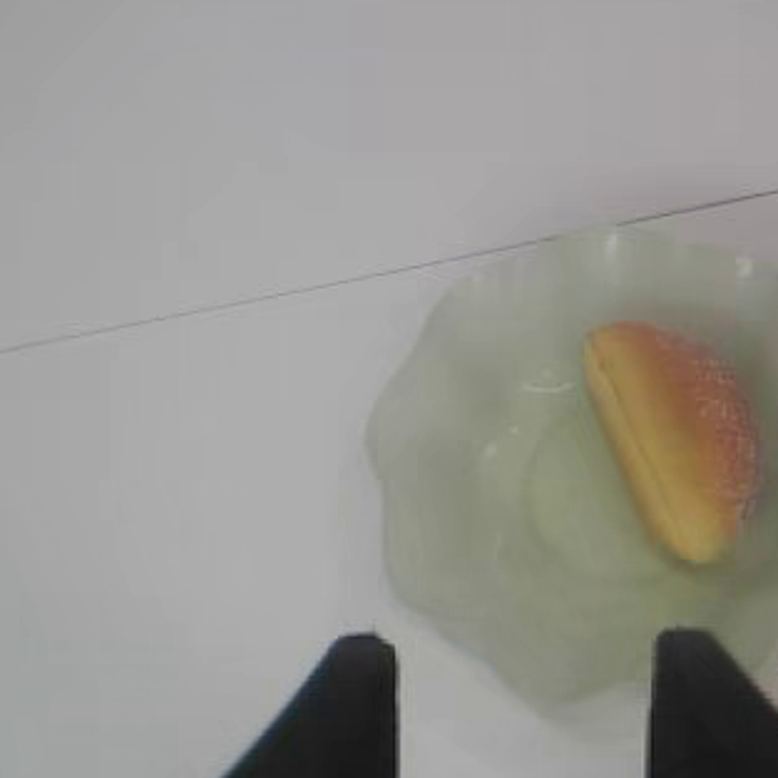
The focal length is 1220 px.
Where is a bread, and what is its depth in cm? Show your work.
Pixel: (672, 403)
Edge pixels: (638, 323), (730, 549)
Size in pixels = √((730 − 638)² + (549 − 323)²) = 244 px
Real size ≈ 10.6 cm
Distance = focal length × real size ÷ size in pixels = 1220 × 10.6 ÷ 244 = 53.0 cm
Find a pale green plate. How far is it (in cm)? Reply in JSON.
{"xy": [523, 545], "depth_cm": 56.0}
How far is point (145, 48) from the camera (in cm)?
73.6
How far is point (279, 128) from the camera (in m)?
0.695
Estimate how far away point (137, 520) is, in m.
0.606
